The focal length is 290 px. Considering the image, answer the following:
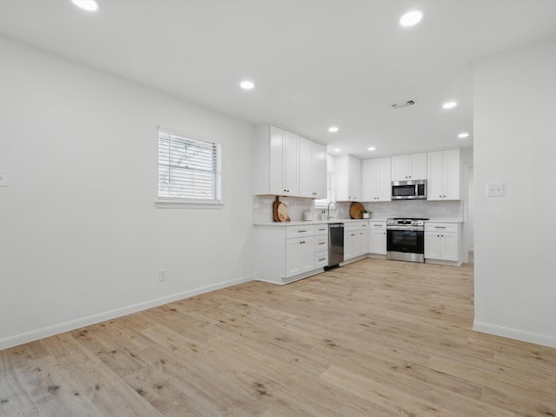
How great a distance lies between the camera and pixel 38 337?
248 cm

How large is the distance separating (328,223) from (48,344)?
4084mm

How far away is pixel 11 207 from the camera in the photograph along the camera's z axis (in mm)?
2398

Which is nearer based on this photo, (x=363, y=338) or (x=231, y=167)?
(x=363, y=338)

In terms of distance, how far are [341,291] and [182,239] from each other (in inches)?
86.1

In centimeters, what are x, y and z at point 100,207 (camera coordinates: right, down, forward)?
(-174, -1, 288)

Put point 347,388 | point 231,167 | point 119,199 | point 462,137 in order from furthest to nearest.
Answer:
point 462,137, point 231,167, point 119,199, point 347,388

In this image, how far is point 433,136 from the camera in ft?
16.7

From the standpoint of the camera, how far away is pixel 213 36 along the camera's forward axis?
2.35 meters

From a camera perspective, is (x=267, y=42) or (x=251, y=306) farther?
(x=251, y=306)

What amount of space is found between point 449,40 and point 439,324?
250cm

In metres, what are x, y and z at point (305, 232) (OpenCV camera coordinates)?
(0.46, 0.39, 4.72)

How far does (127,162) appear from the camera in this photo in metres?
3.09

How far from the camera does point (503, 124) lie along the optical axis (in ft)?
7.87

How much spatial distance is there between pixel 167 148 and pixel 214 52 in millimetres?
1353

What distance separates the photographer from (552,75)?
223 centimetres

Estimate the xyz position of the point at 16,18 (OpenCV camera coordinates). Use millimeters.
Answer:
(-1896, -1380, 2153)

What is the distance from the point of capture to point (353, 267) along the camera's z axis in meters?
5.62

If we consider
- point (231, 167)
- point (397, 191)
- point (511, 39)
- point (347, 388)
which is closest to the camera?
point (347, 388)

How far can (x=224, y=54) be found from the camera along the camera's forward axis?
8.54 feet

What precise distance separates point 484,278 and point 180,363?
2564mm

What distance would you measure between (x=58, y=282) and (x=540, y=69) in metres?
4.44

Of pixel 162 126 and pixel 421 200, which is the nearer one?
pixel 162 126
